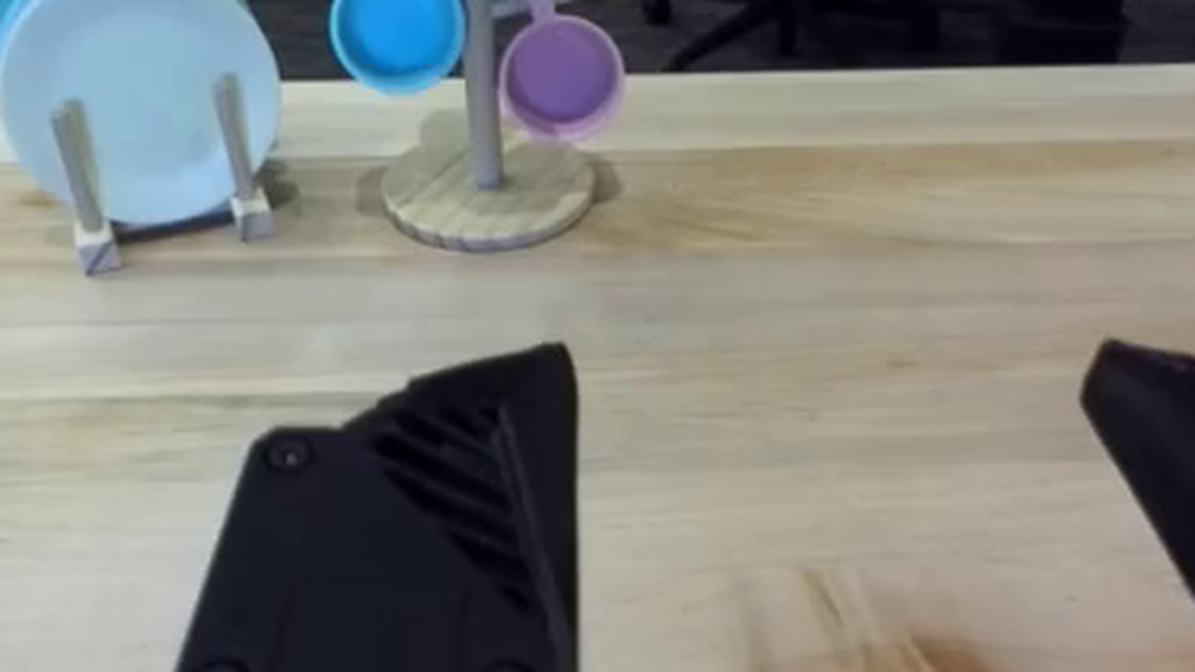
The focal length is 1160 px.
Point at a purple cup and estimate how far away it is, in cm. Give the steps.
Position in the image: (562, 62)
Opposite edges: (543, 139), (580, 20)
Span in the image = √((580 − 543)² + (139 − 20)²) = 125 px
True span ≈ 5.5 cm
Distance from the camera = focal length × true span ÷ span in the image = 1160 × 5.5 ÷ 125 = 51.0 cm
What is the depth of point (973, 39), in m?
2.760
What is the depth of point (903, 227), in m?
0.532
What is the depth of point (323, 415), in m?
0.436
